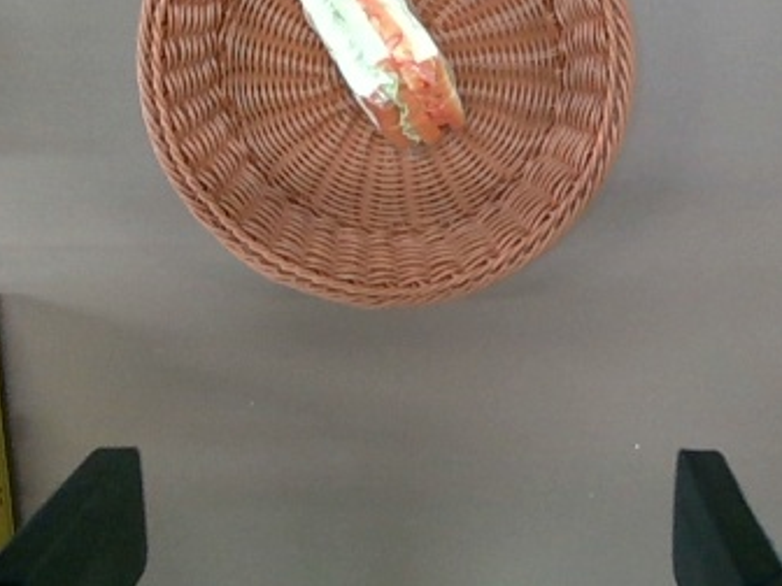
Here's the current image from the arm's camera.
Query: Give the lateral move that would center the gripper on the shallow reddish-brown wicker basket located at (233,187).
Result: left: 14.3 centimetres
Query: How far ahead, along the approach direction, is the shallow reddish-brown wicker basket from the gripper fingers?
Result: about 40.8 centimetres
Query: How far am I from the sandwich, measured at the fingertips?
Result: about 33.4 centimetres
